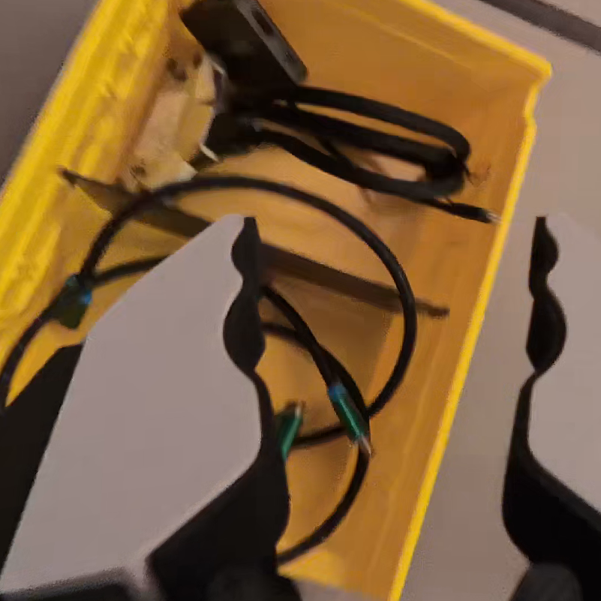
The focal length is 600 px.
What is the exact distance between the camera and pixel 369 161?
38.6 centimetres

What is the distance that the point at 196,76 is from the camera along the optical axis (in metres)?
0.331

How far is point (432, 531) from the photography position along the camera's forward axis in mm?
383

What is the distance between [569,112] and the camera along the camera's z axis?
41.0cm

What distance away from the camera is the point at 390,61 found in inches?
13.49

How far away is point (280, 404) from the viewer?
14.64 inches

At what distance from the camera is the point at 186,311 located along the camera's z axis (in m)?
0.103
